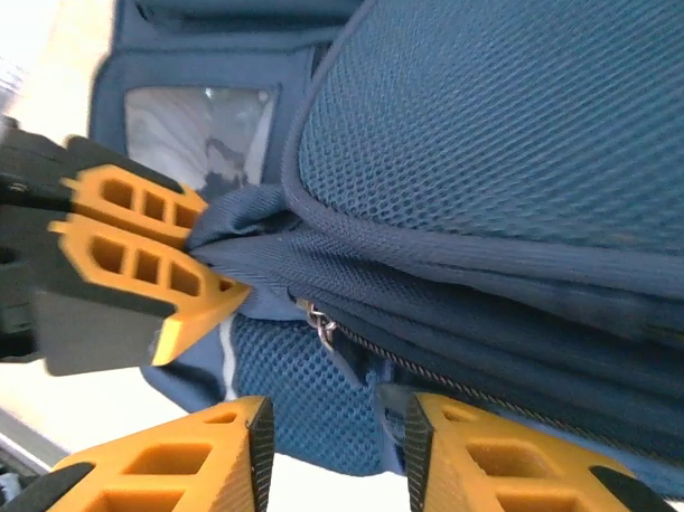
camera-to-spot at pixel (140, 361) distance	15 cm
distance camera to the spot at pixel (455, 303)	9 cm
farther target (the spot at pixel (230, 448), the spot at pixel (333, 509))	The spot at pixel (333, 509)
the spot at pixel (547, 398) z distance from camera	9 cm
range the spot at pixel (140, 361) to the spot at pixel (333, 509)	16 cm
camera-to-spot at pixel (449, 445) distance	7 cm
